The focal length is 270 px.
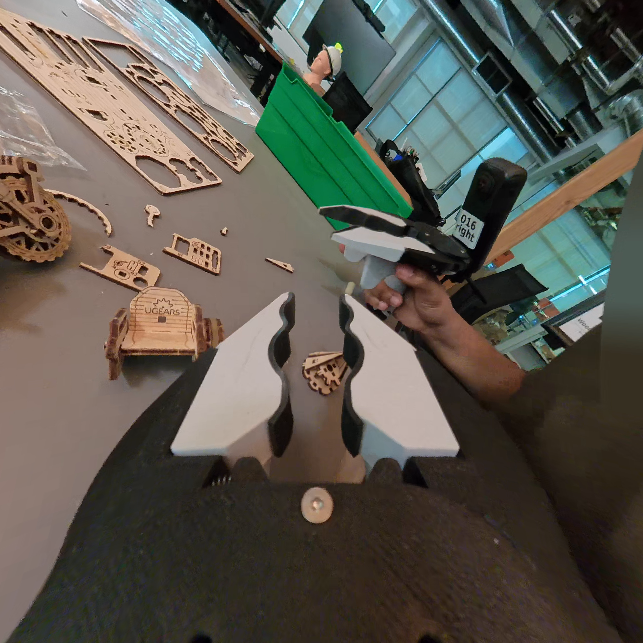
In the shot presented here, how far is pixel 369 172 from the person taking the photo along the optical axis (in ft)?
1.328

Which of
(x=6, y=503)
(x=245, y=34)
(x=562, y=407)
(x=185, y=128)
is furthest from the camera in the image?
(x=245, y=34)

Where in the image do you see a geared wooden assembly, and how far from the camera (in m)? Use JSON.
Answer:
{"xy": [27, 222], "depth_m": 0.109}

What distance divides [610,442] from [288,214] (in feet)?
1.219

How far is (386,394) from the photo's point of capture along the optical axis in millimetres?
78

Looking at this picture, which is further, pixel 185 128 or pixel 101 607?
pixel 185 128

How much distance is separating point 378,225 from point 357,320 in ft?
0.680

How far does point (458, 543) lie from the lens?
0.149 ft

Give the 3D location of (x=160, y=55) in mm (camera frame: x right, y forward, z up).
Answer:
(-213, 357, 353)

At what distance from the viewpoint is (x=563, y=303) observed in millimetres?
4627

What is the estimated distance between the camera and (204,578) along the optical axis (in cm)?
4.2

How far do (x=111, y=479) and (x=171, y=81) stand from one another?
448 millimetres

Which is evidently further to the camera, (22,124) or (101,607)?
(22,124)

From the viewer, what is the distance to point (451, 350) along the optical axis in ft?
1.077

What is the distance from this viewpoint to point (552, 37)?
310.0cm

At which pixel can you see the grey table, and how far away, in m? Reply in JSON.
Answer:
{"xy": [52, 434], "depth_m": 0.097}

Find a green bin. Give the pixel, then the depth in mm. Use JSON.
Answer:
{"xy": [323, 153], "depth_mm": 427}

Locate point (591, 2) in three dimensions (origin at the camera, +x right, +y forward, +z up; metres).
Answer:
(2.692, 2.692, 3.186)

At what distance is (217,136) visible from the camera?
13.23 inches

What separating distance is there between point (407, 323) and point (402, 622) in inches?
12.02
